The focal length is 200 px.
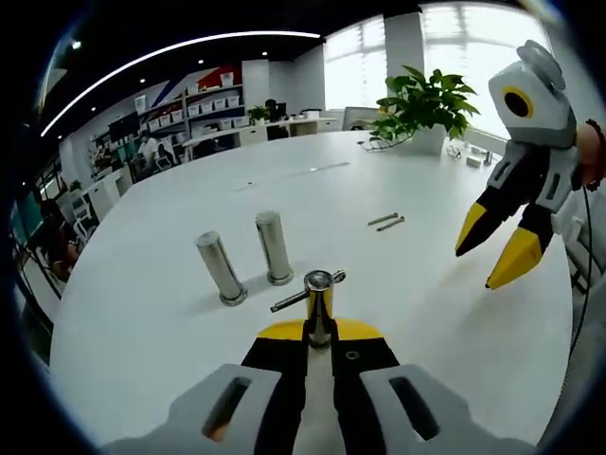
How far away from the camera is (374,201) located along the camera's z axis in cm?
30.6

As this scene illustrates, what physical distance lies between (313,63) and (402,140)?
452.9 centimetres

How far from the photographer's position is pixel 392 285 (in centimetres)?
16.7

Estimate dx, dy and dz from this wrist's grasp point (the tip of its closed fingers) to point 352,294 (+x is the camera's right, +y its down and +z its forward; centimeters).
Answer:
(2.8, -0.4, 4.8)

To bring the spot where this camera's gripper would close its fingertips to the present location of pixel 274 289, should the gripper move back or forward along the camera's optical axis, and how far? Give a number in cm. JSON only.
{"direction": "forward", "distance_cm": 5.6}

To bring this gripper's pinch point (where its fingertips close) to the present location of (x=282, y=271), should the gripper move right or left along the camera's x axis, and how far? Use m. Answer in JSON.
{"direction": "left", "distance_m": 0.032}

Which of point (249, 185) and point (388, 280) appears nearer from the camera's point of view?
point (388, 280)

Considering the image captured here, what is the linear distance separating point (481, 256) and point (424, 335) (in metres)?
0.144

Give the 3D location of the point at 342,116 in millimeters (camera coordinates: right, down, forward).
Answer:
(520, -2229, 3427)

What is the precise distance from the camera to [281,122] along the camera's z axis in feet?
9.537

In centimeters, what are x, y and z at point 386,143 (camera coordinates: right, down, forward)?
(28.5, -34.8, 71.3)

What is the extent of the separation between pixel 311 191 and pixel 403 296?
24.3 centimetres

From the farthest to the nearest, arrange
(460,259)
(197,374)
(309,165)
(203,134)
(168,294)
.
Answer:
(203,134) → (309,165) → (460,259) → (168,294) → (197,374)

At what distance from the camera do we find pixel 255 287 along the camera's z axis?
173 millimetres

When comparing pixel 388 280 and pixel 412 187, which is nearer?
pixel 388 280

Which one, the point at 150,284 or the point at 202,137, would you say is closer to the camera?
the point at 150,284

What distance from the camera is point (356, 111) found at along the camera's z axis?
181.4 centimetres

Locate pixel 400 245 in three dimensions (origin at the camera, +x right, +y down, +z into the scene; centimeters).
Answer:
(9.6, 1.7, 21.3)

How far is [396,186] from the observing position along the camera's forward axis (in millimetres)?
361

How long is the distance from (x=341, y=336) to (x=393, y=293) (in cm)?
9.7

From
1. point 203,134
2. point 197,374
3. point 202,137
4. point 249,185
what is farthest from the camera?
point 203,134

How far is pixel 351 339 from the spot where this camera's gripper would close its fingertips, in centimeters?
4.1

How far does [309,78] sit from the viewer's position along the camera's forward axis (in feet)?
12.478

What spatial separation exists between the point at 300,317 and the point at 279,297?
28 mm

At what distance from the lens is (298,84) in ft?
13.842

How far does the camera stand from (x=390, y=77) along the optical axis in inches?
22.67

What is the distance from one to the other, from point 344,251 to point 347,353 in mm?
145
